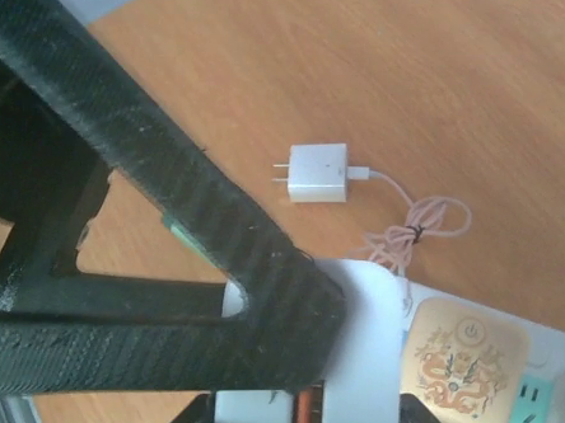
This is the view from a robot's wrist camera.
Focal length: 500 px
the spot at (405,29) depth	44.8 cm
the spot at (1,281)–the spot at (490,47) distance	41.8 cm
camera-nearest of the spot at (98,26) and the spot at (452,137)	The spot at (452,137)
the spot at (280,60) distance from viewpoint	45.8 cm
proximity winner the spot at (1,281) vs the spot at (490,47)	The spot at (1,281)
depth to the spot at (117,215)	41.4 cm
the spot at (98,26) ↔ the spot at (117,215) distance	22.2 cm
